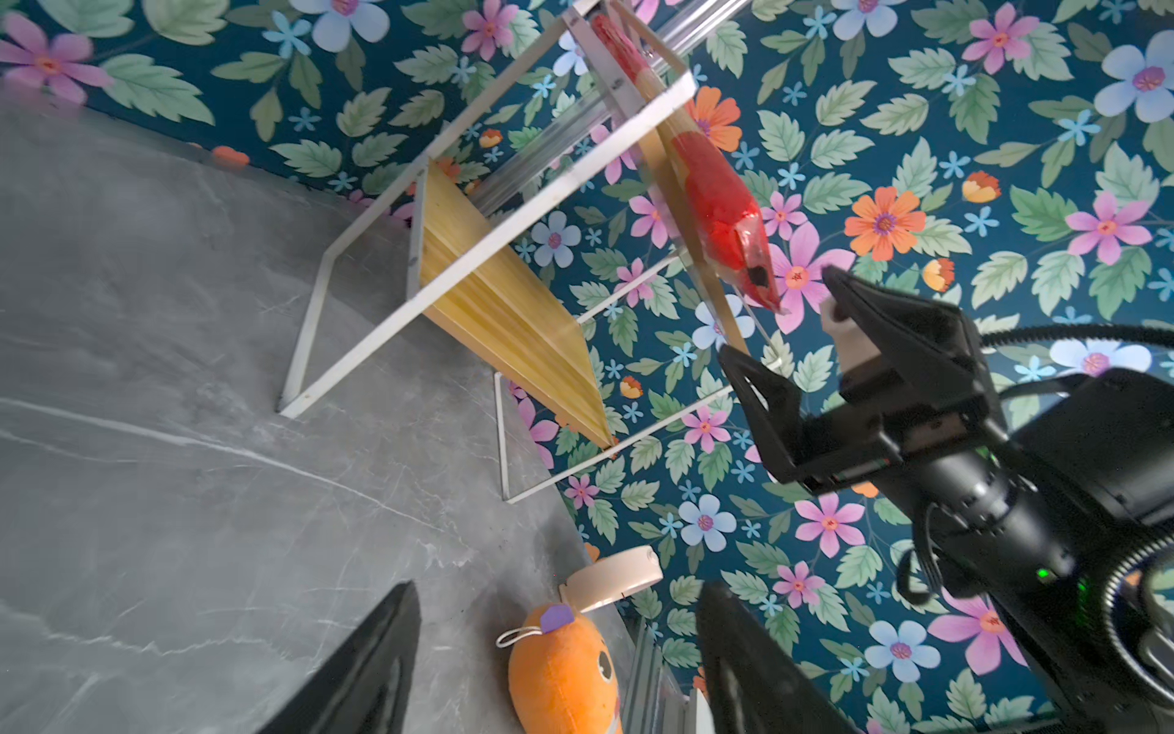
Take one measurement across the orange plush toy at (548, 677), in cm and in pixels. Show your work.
Real size ≈ 9.4 cm
Opposite edges: (509, 687), (611, 662)
Apparent size = √((611 − 509)² + (687 − 662)²) = 105 px
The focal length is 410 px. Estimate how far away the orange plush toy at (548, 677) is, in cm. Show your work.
Distance from the camera = focal length × real size / apparent size = 410 × 9.4 / 105 = 36.7 cm
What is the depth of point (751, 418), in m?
0.262
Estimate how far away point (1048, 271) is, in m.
0.497
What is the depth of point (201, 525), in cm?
25.3
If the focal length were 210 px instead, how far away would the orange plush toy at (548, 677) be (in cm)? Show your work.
Distance from the camera = focal length × real size / apparent size = 210 × 9.4 / 105 = 18.8 cm
